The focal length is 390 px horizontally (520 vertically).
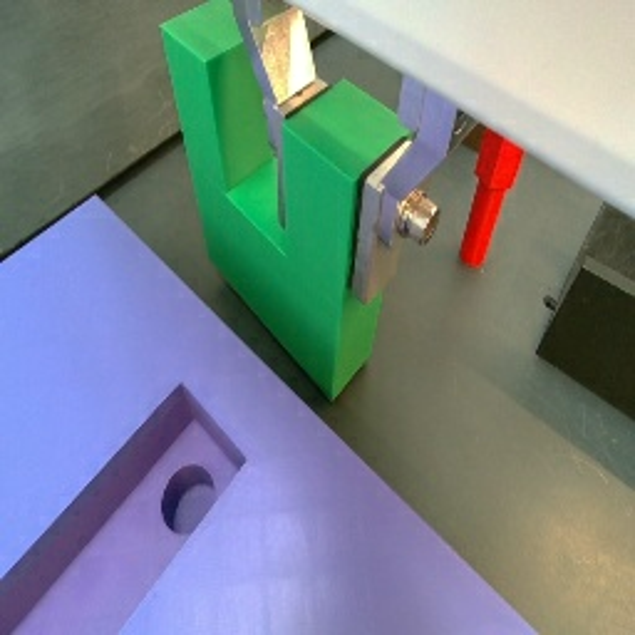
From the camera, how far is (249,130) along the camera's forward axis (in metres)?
0.17

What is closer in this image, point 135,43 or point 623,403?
point 623,403

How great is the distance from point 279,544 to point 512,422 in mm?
130

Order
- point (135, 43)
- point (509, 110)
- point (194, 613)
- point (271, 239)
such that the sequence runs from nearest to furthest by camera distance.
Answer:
1. point (509, 110)
2. point (194, 613)
3. point (271, 239)
4. point (135, 43)

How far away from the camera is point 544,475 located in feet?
0.57

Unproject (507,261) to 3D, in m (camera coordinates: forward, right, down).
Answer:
(0.237, 0.121, -0.027)

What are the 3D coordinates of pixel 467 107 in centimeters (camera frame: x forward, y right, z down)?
(6.9, 2.8, -2.8)

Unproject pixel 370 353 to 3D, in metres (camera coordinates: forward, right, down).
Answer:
(0.201, 0.031, 0.013)

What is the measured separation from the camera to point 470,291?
0.742 ft

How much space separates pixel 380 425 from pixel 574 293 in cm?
9.9

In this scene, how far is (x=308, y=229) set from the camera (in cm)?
14.1

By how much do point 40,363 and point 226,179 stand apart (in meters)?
0.09

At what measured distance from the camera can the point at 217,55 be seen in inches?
5.71

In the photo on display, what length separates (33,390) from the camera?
5.37 inches

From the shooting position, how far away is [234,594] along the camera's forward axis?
10.4 cm

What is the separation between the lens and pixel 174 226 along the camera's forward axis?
26.0cm

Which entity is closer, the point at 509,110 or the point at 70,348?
the point at 509,110

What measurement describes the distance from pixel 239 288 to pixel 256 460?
0.11 meters

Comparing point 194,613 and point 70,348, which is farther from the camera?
point 70,348

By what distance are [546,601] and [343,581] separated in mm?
98

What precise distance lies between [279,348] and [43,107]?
200 mm

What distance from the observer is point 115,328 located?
149mm

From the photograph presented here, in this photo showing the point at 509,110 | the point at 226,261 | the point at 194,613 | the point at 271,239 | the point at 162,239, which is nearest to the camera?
the point at 509,110
